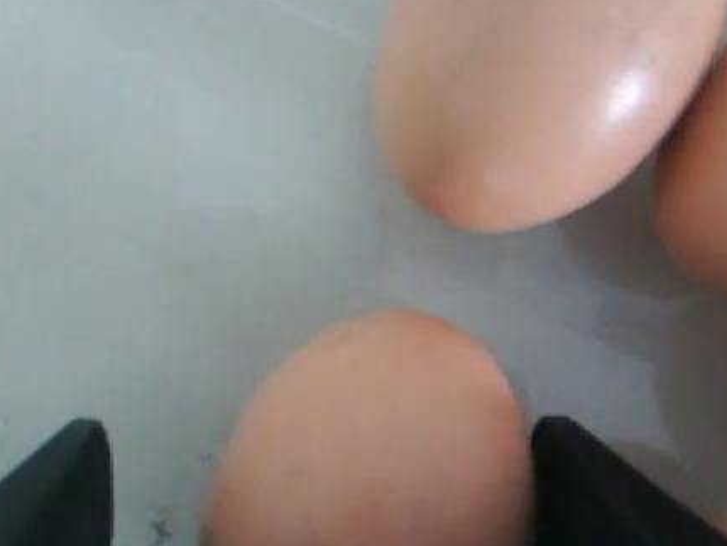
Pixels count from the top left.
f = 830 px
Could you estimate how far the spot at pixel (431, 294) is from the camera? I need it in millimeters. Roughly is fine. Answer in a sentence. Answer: Along the camera's viewing axis, the spot at pixel (431, 294) is 143 mm out.
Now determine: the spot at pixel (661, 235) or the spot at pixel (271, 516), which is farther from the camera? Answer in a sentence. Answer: Between the spot at pixel (271, 516) and the spot at pixel (661, 235), the one that lies farther from the camera is the spot at pixel (661, 235).
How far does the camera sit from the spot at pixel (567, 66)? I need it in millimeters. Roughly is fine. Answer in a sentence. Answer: In this image, the depth of the spot at pixel (567, 66) is roughly 99 mm.
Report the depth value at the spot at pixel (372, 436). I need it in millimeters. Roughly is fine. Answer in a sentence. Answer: The z-distance from the camera to the spot at pixel (372, 436) is 102 mm.
